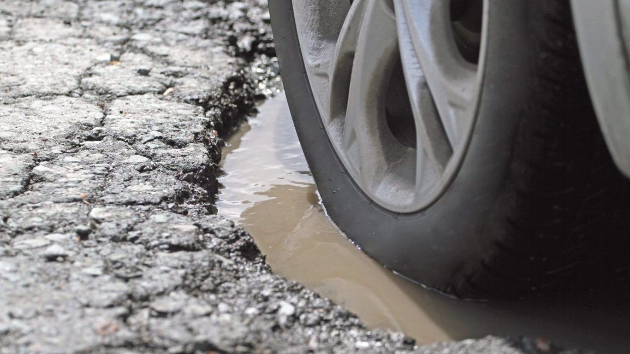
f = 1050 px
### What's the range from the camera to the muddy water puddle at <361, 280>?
~105.2 centimetres

